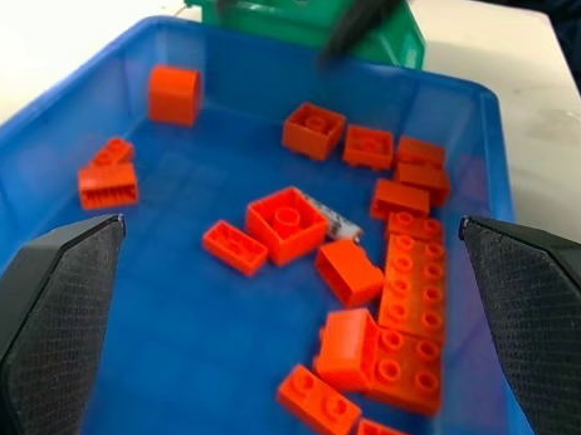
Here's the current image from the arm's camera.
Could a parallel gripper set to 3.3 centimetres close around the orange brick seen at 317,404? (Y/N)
Y
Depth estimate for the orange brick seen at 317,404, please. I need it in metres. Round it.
approximately 0.19 metres
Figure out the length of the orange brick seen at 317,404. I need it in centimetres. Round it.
approximately 3 centimetres
